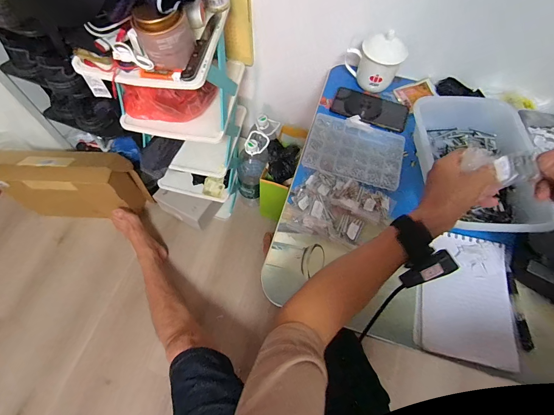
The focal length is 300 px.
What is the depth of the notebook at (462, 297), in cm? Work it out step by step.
Opposite edges: (466, 235), (466, 361)
Actual size ~ 20.8 cm
Apparent size = 361 - 235 = 126 px
Depth = focal length * actual size / apparent size = 300 * 20.8 / 126 = 49.5 cm
